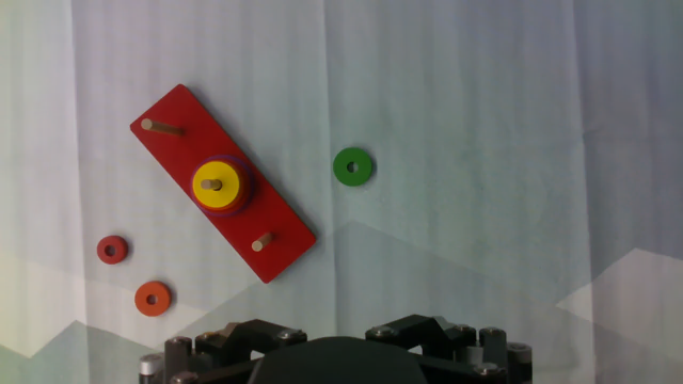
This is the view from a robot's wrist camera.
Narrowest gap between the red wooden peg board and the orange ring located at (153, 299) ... 6.6 centimetres
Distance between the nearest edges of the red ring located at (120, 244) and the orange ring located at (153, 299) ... 2.8 centimetres
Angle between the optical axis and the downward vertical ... 1°
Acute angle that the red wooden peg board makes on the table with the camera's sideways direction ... 49°
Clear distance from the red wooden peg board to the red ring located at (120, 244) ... 6.8 centimetres
